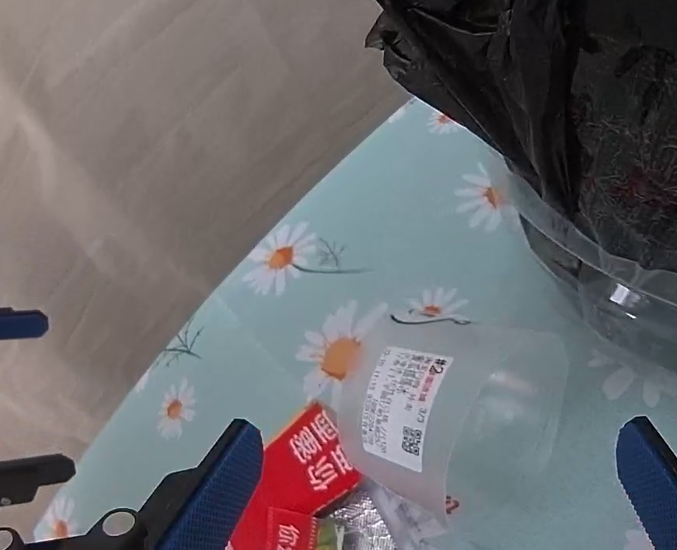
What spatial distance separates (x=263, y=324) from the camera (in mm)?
310

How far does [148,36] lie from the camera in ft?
1.410

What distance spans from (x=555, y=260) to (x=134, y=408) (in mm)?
313

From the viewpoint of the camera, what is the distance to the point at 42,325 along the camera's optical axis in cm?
25.1

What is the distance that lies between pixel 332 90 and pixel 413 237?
36.6 cm

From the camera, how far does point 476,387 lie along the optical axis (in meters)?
0.133

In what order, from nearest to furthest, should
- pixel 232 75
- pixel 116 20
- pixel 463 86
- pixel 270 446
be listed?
1. pixel 463 86
2. pixel 270 446
3. pixel 116 20
4. pixel 232 75

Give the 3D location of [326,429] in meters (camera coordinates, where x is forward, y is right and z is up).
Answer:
(0.220, -0.007, -0.072)

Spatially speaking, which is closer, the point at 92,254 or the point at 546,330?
the point at 546,330

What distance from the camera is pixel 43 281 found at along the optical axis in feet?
1.511

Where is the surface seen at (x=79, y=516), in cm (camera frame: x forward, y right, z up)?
(30.0, -21.2, -17.9)

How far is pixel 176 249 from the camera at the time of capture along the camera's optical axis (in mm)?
550

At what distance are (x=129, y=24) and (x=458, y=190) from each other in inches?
14.95

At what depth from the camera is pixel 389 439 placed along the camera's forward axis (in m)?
0.148

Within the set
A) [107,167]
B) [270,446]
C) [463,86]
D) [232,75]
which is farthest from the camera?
[232,75]

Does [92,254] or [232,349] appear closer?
[232,349]

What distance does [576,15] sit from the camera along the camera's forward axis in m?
0.058

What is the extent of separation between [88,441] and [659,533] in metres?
0.654

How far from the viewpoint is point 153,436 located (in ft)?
0.997

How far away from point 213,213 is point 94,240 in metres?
0.149

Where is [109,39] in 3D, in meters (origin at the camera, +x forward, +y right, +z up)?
(0.408, -0.245, 0.236)

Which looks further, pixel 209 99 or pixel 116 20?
pixel 209 99

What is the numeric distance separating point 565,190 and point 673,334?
5.8 cm
